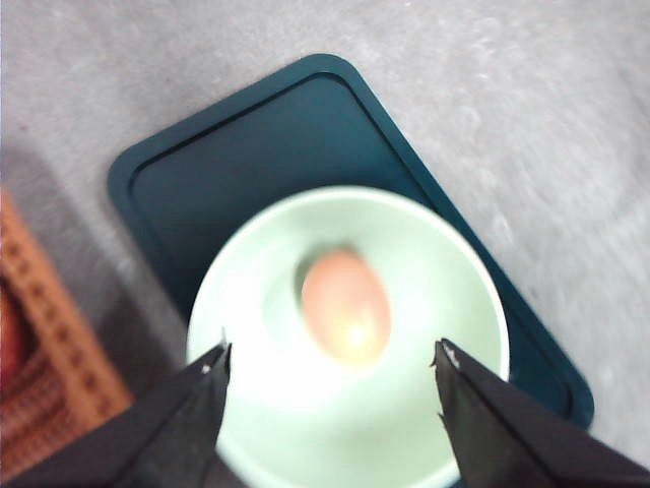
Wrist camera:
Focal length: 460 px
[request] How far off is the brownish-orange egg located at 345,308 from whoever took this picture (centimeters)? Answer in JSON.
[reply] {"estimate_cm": 23.9}
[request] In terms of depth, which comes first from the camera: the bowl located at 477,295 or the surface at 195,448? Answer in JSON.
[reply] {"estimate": "surface at 195,448"}
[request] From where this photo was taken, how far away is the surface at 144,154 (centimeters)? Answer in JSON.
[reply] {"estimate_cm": 26.3}
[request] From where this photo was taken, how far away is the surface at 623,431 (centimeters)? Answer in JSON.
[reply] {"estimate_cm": 25.9}
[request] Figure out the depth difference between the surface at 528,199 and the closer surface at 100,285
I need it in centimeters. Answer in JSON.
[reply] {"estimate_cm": 3.9}
